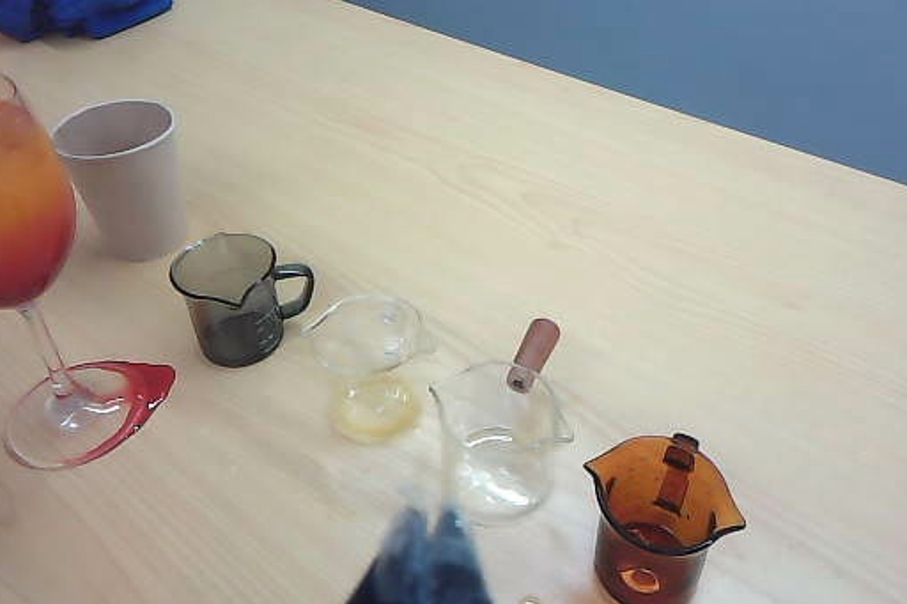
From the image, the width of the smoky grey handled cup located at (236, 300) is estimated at 7.1 cm.
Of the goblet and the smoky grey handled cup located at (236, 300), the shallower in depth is the goblet.
